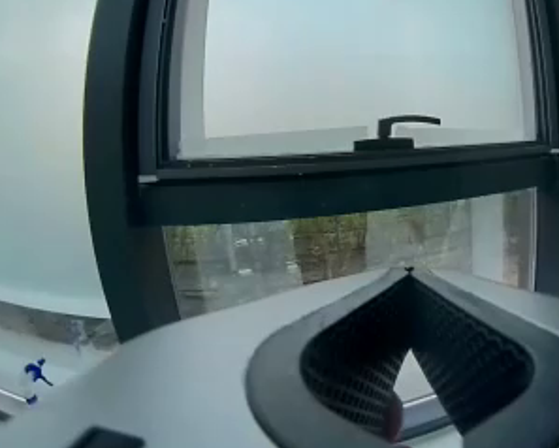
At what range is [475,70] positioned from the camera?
45.7 cm

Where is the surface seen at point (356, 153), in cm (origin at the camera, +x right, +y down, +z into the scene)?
(13.0, -12.1, 47.9)

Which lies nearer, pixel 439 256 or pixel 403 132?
pixel 403 132

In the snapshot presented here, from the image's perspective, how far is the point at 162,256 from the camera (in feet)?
1.973

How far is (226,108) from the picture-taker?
530mm

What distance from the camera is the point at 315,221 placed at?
59.8cm

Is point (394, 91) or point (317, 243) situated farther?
point (317, 243)

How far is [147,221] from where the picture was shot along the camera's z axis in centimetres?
52.9

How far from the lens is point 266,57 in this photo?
500mm

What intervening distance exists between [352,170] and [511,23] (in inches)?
22.25

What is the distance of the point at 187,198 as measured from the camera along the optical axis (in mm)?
511

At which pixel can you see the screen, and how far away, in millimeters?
[366,17], 458 millimeters

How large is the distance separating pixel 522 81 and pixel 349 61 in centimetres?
44.1

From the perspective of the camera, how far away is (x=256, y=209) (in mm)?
509

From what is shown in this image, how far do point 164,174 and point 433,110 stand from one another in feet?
1.709

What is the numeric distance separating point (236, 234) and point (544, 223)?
73.3 cm

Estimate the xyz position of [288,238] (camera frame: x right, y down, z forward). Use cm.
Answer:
(1.8, 2.9, 61.3)
